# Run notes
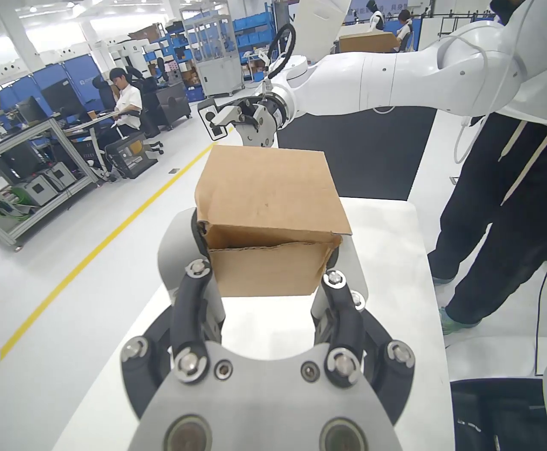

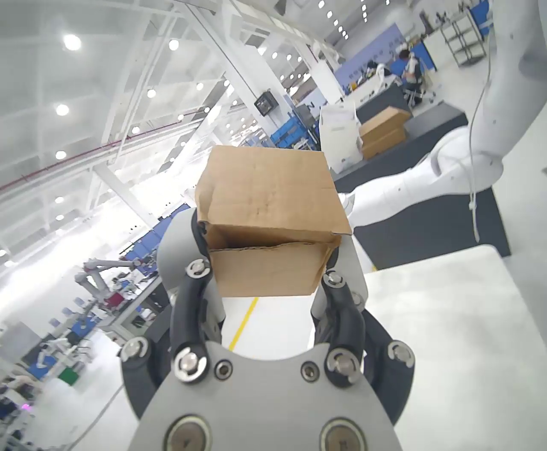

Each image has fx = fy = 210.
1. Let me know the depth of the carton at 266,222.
The distance between the lens and the carton at 266,222 is 3.9 inches.
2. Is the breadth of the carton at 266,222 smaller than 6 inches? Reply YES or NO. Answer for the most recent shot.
YES
